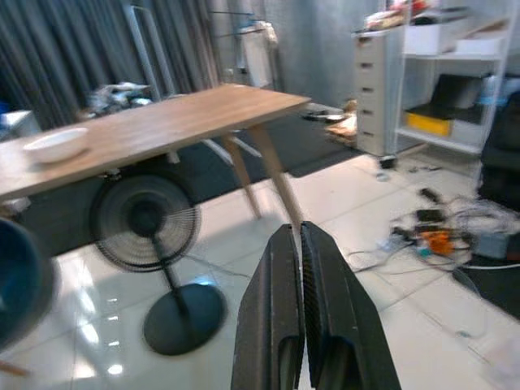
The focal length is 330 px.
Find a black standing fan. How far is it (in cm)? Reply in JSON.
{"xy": [146, 223], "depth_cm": 96.3}
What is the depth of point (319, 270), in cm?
8.1
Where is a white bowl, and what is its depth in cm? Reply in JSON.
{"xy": [55, 145], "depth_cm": 80.7}
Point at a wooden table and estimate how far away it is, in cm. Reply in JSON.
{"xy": [155, 127], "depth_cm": 88.8}
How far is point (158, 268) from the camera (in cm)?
96.6
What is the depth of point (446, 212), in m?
1.40
